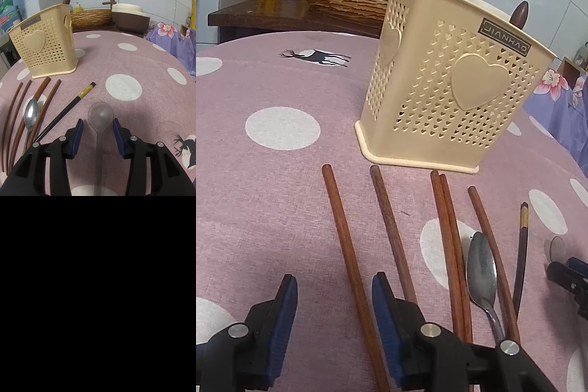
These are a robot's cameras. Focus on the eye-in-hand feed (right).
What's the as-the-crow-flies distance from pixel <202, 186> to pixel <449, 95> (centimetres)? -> about 20 centimetres
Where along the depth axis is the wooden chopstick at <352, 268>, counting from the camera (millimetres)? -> about 160 millimetres
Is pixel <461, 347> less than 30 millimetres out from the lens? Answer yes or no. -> no
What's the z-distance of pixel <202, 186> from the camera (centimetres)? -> about 16 centimetres
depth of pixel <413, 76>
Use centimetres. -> about 18 centimetres
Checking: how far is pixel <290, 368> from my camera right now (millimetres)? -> about 110 millimetres
